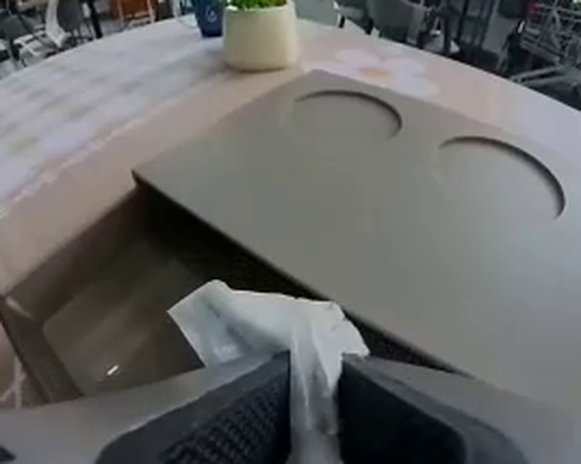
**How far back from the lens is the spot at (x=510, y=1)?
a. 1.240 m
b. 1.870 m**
b

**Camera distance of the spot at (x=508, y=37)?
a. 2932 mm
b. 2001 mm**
b

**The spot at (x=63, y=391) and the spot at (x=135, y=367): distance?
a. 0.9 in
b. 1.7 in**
b

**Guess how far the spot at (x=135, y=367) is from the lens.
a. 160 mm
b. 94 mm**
a

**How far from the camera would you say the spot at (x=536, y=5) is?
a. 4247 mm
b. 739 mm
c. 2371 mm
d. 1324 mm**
d

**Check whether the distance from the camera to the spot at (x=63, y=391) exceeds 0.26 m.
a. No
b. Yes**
a

